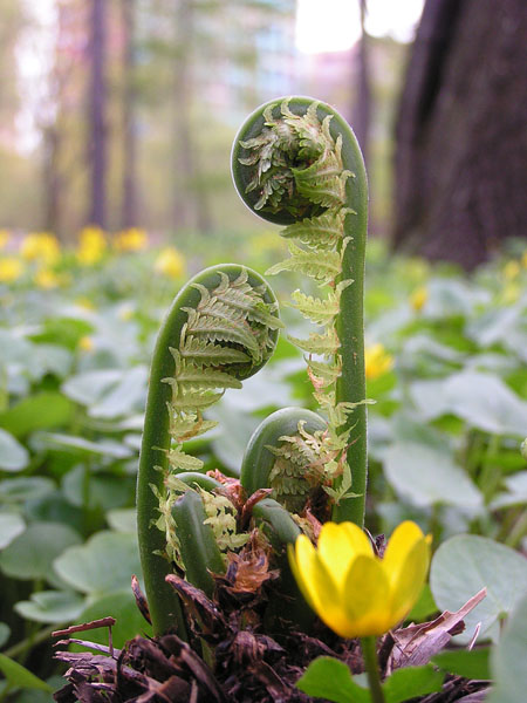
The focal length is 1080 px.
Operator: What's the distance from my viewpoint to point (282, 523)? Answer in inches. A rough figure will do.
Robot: About 11 in.
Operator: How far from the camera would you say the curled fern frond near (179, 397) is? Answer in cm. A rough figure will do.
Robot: Around 28 cm.
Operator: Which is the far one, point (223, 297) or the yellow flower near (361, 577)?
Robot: I'd go with point (223, 297).
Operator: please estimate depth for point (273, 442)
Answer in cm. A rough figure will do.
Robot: It's about 29 cm away.
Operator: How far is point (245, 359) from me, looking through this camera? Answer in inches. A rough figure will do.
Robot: The depth is 11 in.
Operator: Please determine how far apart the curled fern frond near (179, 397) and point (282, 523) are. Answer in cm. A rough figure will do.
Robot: 4 cm
